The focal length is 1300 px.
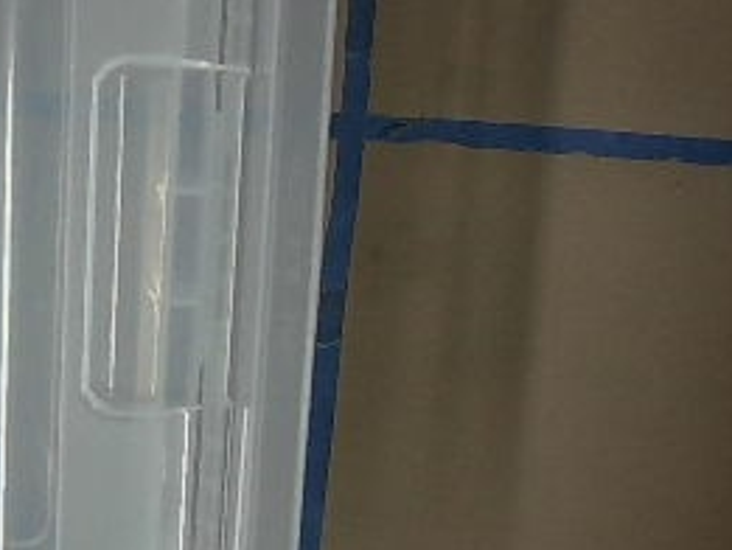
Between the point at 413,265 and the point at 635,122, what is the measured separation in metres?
0.10

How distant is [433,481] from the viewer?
1.713 feet

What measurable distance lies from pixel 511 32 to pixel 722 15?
0.256ft

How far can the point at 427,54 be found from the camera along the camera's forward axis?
0.48 metres

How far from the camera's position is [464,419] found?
51.8 centimetres

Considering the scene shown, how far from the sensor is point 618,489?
1.758ft

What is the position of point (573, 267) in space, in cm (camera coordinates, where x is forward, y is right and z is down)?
(51.2, 7.8, -0.3)

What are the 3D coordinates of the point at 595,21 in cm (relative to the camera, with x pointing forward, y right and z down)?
(49.3, 8.3, -9.3)

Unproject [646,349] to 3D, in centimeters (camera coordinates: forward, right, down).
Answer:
(52.5, 10.7, 2.9)

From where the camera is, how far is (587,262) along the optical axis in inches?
20.19

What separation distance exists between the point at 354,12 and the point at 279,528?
21.4 centimetres

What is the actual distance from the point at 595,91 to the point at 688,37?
0.126ft

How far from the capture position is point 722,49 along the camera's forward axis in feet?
1.65

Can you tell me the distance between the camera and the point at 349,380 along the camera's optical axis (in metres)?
0.51

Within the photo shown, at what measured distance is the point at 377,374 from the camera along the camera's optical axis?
0.51 meters

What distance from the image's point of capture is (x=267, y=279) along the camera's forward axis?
317 mm

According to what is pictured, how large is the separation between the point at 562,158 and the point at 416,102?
0.196ft
